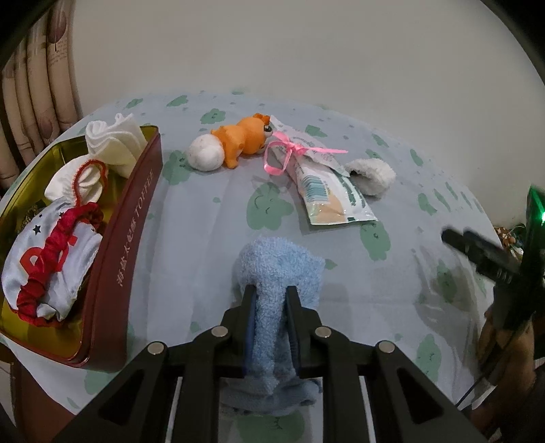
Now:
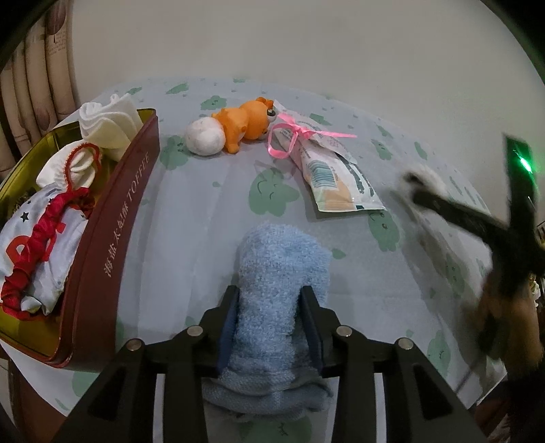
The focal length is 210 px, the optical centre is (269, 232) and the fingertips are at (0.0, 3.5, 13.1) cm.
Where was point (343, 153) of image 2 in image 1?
[336, 166]
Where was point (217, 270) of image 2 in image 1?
[217, 280]
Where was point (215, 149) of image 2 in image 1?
[215, 165]
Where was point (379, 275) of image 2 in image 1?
[369, 283]
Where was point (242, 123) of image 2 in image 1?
[240, 141]
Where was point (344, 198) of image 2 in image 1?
[336, 211]
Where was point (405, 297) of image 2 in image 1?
[394, 303]
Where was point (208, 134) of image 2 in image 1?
[208, 151]
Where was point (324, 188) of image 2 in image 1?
[316, 203]
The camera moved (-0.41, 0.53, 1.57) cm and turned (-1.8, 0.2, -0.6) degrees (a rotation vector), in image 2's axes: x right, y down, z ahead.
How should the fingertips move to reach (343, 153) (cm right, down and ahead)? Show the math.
In image 1: (336, 166)
Lens distortion: small
With the camera's turn undone = (336, 166) rotated by (1.8, -0.2, 0.6) degrees = (337, 159)
Disparity in x = 337 - 343 = -6 px, too small to triangulate
Estimated depth ≈ 21.7 cm
Right of the camera ≈ 8.4 cm
Down from the camera ≈ -9.1 cm
From the fingertips = (right, down, depth) - fingertips = (8.4, -9.1, 21.7) - (0.0, 3.5, 13.1) = (8.4, -12.6, 8.6) cm
Between the fingers? no
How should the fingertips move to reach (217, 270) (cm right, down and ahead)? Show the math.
In image 1: (217, 280)
Lens distortion: small
With the camera's turn undone = (217, 280) rotated by (1.8, -0.2, 0.6) degrees = (216, 273)
Disparity in y = 273 - 270 = 3 px, too small to triangulate
Estimated depth ≈ 14.7 cm
Right of the camera ≈ -3.8 cm
Down from the camera ≈ 2.7 cm
From the fingertips = (right, down, depth) - fingertips = (-3.8, 2.7, 14.7) - (0.0, 3.5, 13.1) = (-3.8, -0.8, 1.6) cm
Between the fingers? no
